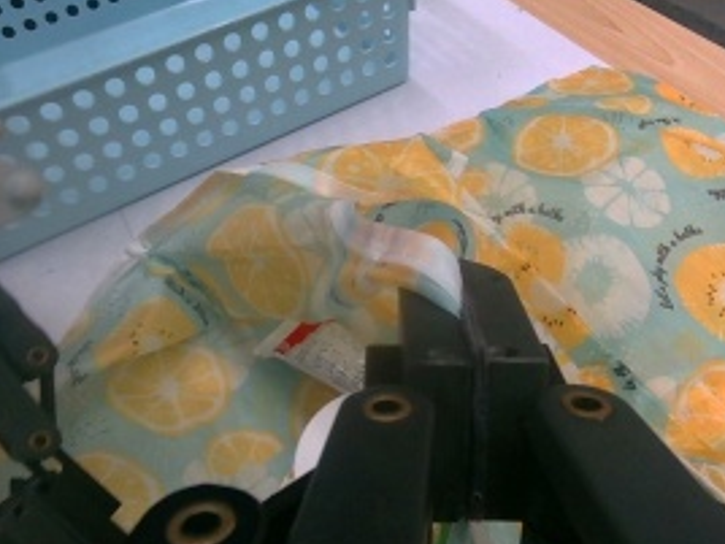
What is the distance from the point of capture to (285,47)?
12.13 inches

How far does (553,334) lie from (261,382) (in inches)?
4.86

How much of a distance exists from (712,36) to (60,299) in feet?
5.306

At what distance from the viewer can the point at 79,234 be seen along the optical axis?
32.4cm

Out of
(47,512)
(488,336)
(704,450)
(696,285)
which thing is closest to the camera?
(488,336)

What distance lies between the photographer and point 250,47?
0.977 ft

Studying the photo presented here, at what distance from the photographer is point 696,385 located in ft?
0.727

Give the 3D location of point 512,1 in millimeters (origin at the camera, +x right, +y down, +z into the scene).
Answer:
(117, -211, 452)

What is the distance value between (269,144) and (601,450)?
0.314 m

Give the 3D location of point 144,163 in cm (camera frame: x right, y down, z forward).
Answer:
(-11.4, -5.7, 31.7)

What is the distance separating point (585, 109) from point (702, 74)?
0.447 ft

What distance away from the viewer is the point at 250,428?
0.241 metres

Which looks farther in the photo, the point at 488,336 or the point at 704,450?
the point at 704,450

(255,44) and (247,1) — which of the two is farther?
(247,1)

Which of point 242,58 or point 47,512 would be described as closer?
point 47,512

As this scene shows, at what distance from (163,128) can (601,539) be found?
301 millimetres

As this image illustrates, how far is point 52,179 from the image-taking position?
29.8 centimetres

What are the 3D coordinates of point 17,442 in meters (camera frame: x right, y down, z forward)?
(-0.089, 0.044, 0.155)

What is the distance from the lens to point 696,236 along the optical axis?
25.1 cm

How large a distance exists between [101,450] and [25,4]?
0.336m

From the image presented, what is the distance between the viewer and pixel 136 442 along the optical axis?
235mm

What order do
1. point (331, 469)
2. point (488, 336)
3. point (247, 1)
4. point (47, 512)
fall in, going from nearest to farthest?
point (331, 469), point (488, 336), point (47, 512), point (247, 1)

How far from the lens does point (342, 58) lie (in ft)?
1.095
